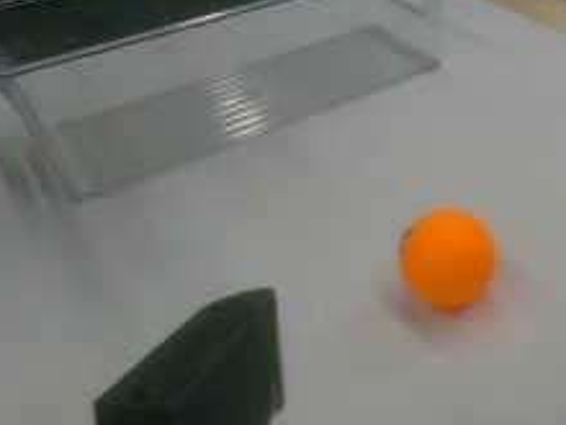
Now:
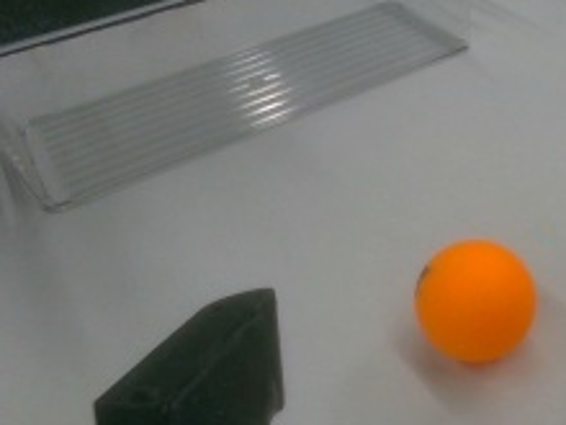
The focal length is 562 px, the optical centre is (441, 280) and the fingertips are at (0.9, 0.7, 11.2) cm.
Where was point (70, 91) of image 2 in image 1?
[92, 100]
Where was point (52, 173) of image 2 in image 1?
[78, 169]
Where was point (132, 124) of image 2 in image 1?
[148, 128]
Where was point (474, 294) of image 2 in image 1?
[446, 249]
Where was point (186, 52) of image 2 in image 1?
[198, 66]
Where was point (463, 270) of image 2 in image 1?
[438, 231]
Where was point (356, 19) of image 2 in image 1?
[342, 40]
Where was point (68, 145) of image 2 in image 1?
[90, 146]
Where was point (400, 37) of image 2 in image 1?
[380, 55]
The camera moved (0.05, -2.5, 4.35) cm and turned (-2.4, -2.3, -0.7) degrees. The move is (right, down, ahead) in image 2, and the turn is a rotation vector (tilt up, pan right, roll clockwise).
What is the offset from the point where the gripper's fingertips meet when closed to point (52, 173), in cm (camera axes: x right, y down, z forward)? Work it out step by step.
Match in image 1: (78, 169)
Lens distortion: small
Without the rotation = (78, 169) rotated by (2.4, 2.3, 0.7) degrees = (108, 143)
Shift in x = 108 - 52 = 56 px
Pixels from centre = 108 - 441 = -333 px
Depth = (focal length * move right - pixels from centre * move ahead) / shift = (562 * 0.05 - (-333) * 4.35) / 56 = (28.1 - (-1448.55)) / 56 = 1476.65 / 56 = 26.4 cm
Right of the camera ~ -18.5 cm
Down from the camera ~ -5.1 cm
From the fingertips = (right, down, depth) - fingertips = (-18.5, -5.1, 26.4) - (0.9, 0.7, 11.2) = (-19.4, -5.8, 15.2) cm
Would the fingertips close on that exact spot? no
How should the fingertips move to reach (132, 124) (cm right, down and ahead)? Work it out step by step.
Match in image 1: (148, 128)
Lens distortion: small
Without the rotation = (148, 128) rotated by (2.4, 2.3, 0.7) degrees = (175, 102)
Shift in x = 175 - 132 = 43 px
Pixels from centre = 175 - 441 = -266 px
Depth = (focal length * move right - pixels from centre * move ahead) / shift = (562 * 0.05 - (-266) * 4.35) / 43 = (28.1 - (-1157.1)) / 43 = 1185.2 / 43 = 27.6 cm
Right of the camera ~ -15.3 cm
Down from the camera ~ -7.7 cm
From the fingertips = (right, down, depth) - fingertips = (-15.3, -7.7, 27.6) - (0.9, 0.7, 11.2) = (-16.2, -8.4, 16.4) cm
Would the fingertips close on that exact spot? no
